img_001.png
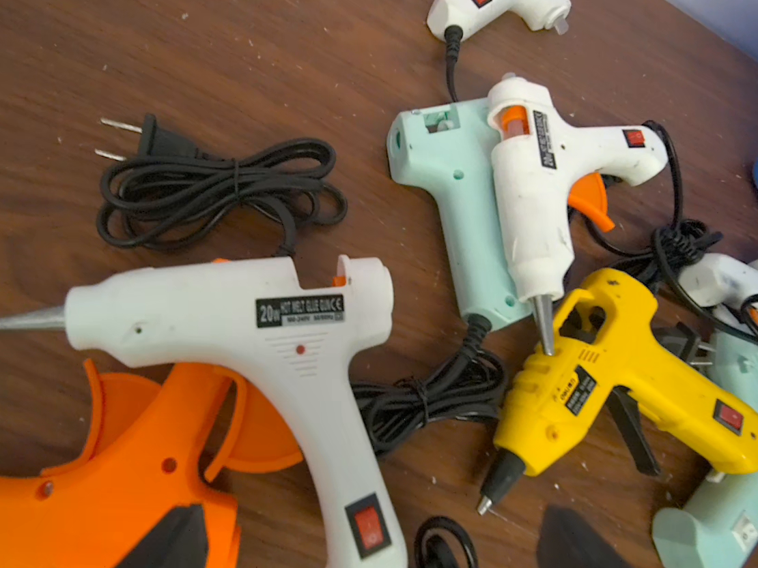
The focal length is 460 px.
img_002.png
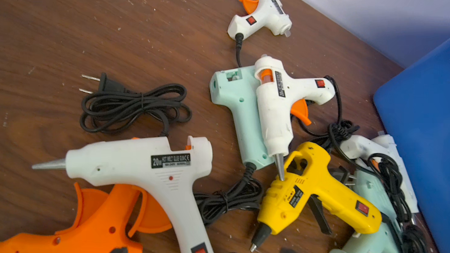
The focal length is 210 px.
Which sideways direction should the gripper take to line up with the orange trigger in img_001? right
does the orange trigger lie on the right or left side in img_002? right
